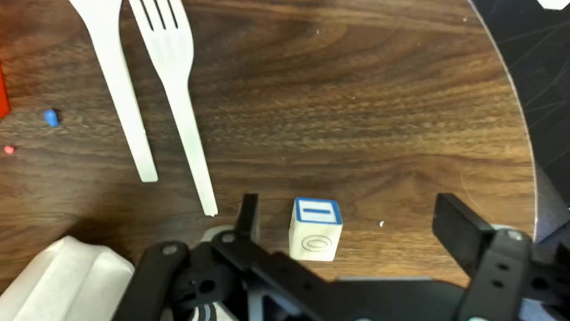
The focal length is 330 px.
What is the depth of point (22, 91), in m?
0.181
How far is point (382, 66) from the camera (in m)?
0.185
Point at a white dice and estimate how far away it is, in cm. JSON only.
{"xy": [315, 228], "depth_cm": 20.4}
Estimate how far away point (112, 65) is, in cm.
17.1
